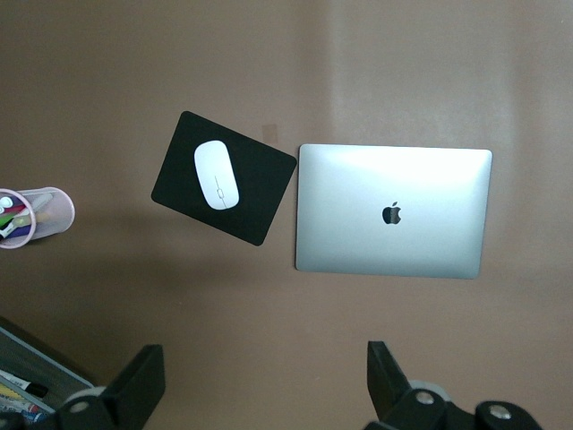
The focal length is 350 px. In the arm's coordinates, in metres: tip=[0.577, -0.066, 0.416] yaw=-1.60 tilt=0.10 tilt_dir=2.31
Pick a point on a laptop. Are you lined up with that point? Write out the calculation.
Laptop: at (394, 210)
Spot straight below the gripper: (302, 216)
Error right in the image ≈ 0.149 m
Error up in the image ≈ 0.009 m
Image right, in the arm's axes = (cos(yaw), sin(yaw)) = (cos(-1.60), sin(-1.60)) = (-0.029, -1.000)
Image up, in the arm's axes = (-sin(yaw), cos(yaw)) = (1.000, -0.029)
Move = error right × image right + error up × image up = 0.149 × (-0.029, -1.000) + 0.009 × (1.000, -0.029) = (0.005, -0.149) m
New position = tip + move = (0.577, -0.066) + (0.005, -0.149) = (0.582, -0.215) m
Length of the move = √(0.005² + (-0.149)²) = 0.149 m
Lined up (within 0.02 m)? 0.149 ≥ 0.02, so no
